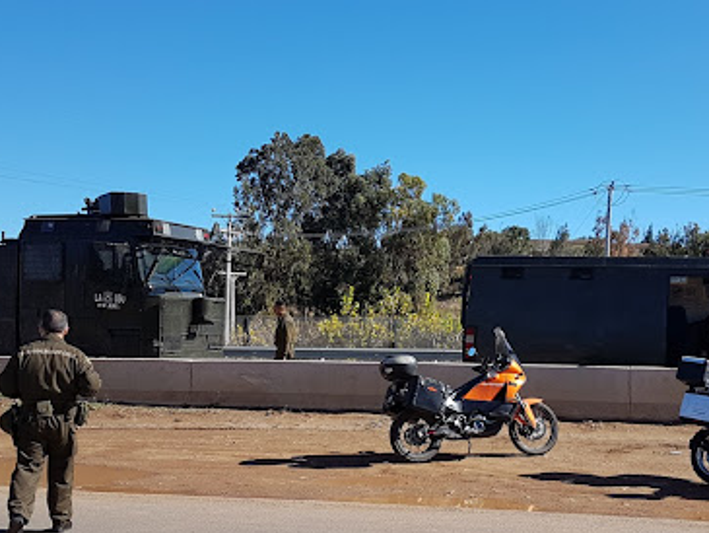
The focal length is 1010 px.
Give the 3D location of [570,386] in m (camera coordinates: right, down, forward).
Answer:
(3.08, 1.71, 14.19)

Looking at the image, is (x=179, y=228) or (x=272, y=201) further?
(x=272, y=201)

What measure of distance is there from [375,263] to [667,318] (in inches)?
1437

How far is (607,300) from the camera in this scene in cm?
1522

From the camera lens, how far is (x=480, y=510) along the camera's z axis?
899cm

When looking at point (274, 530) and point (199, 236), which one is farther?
point (199, 236)

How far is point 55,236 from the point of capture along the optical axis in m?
16.7

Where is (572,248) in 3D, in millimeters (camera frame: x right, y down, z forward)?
(12260, -1041, 56253)

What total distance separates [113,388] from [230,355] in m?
7.99

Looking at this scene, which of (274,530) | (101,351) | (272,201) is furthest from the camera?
(272,201)

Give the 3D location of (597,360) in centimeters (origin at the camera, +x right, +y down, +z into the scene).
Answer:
(373, 145, 1526)

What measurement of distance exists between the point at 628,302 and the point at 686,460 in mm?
3932

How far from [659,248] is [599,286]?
37.1 metres

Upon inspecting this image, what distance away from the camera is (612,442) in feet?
41.6

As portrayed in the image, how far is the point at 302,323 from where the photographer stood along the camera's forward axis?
31.8 metres

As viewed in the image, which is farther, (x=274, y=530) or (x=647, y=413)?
(x=647, y=413)

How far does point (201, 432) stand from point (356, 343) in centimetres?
1542

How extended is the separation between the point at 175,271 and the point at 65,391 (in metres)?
9.13

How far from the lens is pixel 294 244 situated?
51.6 metres

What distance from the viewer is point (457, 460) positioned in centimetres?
1171

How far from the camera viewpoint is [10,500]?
755cm

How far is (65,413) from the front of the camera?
7.67 m

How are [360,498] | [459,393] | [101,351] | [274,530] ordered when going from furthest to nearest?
[101,351] → [459,393] → [360,498] → [274,530]
